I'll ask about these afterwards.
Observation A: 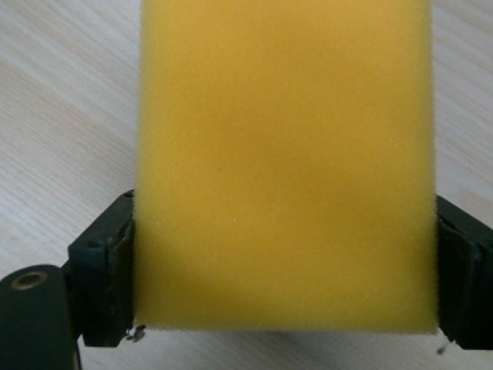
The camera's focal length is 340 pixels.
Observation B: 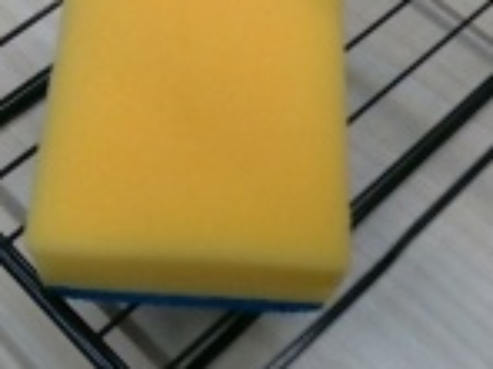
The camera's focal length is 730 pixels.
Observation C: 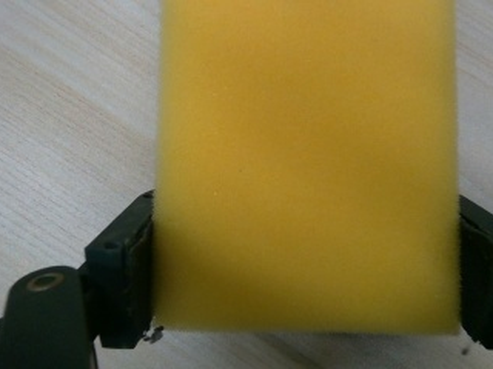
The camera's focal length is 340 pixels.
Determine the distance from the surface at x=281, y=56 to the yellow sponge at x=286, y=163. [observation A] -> About 1.0 inches
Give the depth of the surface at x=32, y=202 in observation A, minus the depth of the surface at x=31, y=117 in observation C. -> 0.8 inches
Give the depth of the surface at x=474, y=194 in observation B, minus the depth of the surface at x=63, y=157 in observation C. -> 5.0 inches
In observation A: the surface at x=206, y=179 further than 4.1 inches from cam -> No
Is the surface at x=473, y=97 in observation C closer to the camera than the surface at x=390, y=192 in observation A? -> No
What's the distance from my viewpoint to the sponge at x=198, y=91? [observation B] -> About 6.5 inches
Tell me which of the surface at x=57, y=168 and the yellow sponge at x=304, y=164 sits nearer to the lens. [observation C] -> The yellow sponge at x=304, y=164
